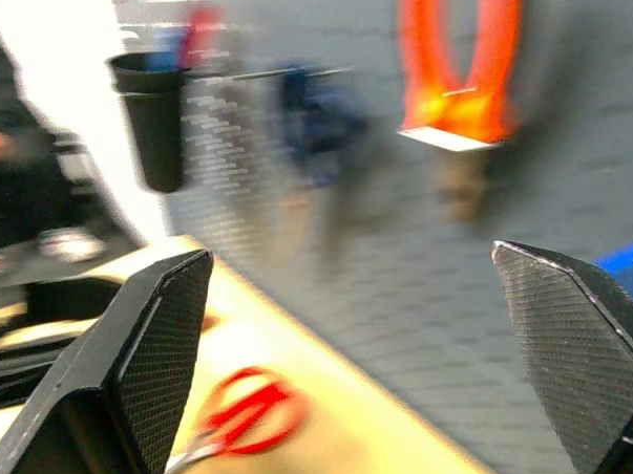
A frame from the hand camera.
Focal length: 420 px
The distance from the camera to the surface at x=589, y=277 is 75 mm.
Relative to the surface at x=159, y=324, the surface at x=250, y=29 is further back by 295 mm.
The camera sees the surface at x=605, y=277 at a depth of 76 mm.
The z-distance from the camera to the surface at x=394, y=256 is 340 mm.
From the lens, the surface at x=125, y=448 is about 63 mm away.
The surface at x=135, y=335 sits 66 mm from the camera.
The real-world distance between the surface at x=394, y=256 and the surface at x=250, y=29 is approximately 236 mm.
